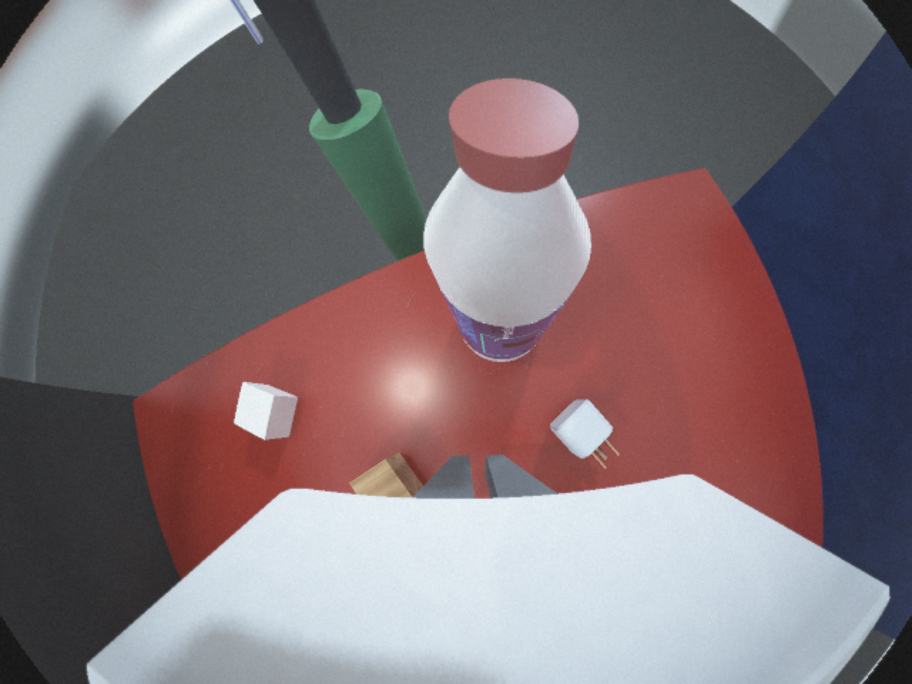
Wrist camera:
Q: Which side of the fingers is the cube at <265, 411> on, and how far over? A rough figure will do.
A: 157 mm to the left, roughly.
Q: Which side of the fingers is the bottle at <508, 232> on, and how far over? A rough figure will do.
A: 4 mm to the right, roughly.
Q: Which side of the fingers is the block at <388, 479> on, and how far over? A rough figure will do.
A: 56 mm to the left, roughly.
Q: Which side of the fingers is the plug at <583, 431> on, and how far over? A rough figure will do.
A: 71 mm to the right, roughly.
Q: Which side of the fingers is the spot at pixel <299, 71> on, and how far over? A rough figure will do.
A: 157 mm to the left, roughly.
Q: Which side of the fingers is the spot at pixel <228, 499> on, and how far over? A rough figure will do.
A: 237 mm to the left, roughly.
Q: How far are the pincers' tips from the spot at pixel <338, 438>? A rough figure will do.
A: It's 147 mm.
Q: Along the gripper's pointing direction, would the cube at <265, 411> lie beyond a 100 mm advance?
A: no
